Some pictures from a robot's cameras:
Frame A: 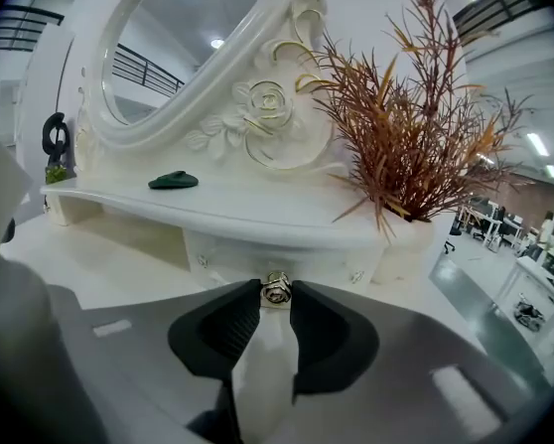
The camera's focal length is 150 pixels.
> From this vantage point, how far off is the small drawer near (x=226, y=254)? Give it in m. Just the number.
0.111
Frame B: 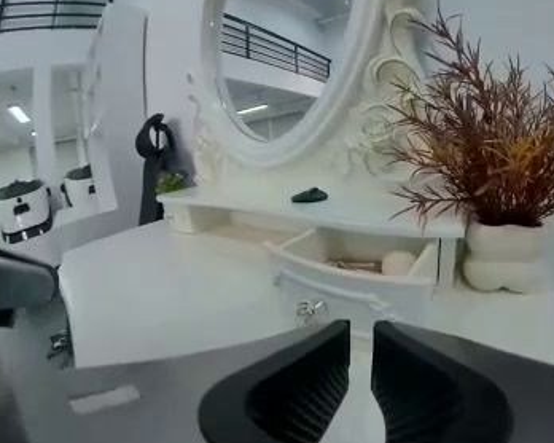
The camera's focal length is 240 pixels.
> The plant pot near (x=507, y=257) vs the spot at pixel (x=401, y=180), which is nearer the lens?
plant pot near (x=507, y=257)
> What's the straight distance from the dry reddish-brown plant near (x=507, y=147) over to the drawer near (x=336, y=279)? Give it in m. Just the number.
0.182
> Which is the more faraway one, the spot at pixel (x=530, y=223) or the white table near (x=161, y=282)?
white table near (x=161, y=282)
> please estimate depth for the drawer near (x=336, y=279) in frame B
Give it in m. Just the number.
0.177
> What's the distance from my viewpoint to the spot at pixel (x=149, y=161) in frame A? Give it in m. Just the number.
0.199
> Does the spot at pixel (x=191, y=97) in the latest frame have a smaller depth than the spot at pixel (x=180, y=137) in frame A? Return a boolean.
false
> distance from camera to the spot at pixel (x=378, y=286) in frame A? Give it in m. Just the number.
0.152
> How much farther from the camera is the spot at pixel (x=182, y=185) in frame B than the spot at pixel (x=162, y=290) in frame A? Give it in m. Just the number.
0.655
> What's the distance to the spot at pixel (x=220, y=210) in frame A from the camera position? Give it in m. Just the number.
0.093
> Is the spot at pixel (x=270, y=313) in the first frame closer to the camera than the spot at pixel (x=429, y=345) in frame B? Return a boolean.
false
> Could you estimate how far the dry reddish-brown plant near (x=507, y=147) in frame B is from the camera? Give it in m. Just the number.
0.131
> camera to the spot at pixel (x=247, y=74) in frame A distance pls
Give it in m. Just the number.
0.139
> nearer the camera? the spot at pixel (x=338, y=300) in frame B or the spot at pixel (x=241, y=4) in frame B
spot at pixel (x=338, y=300) in frame B
